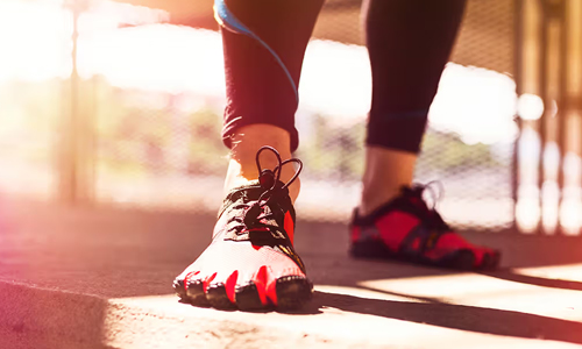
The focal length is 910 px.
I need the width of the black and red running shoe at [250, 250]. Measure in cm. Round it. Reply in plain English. The breadth of the black and red running shoe at [250, 250] is about 9 cm.
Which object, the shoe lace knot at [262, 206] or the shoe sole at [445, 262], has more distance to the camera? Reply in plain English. In this photo, of the shoe lace knot at [262, 206] and the shoe sole at [445, 262], the more distant one is the shoe sole.
